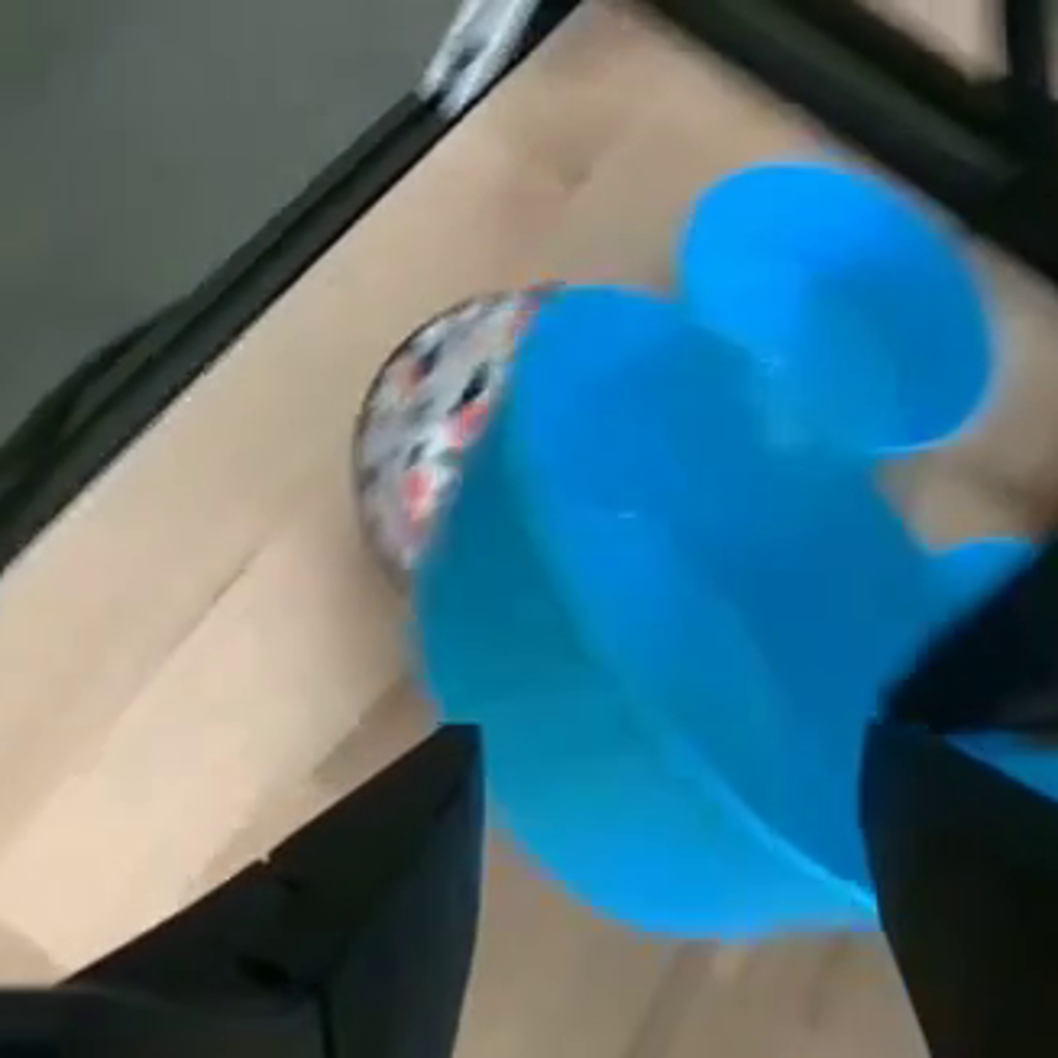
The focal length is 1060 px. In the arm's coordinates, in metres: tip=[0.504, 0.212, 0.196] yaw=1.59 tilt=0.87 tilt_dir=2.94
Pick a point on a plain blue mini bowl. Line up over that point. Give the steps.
Plain blue mini bowl: pixel (829, 279)
Where the gripper would land: (437, 993)
Offset right in the picture: about 0.134 m
Offset up in the picture: about 0.267 m
Picture right, in the arm's axes = (cos(yaw), sin(yaw)) = (cos(1.59), sin(1.59)) = (-0.019, 1.000)
Picture up, in the arm's axes = (-sin(yaw), cos(yaw)) = (-1.000, -0.019)
Move = offset right * picture right + offset up * picture up = 0.134 * (-0.019, 1.000) + 0.267 * (-1.000, -0.019) = (-0.270, 0.129) m
Goal = tip + move = (0.504, 0.212) + (-0.270, 0.129) = (0.234, 0.341) m
Length of the move = sqrt((-0.270)^2 + 0.129^2) = 0.299 m
Lined up before moving (within 0.02 m)? 0.299 >= 0.02, so no
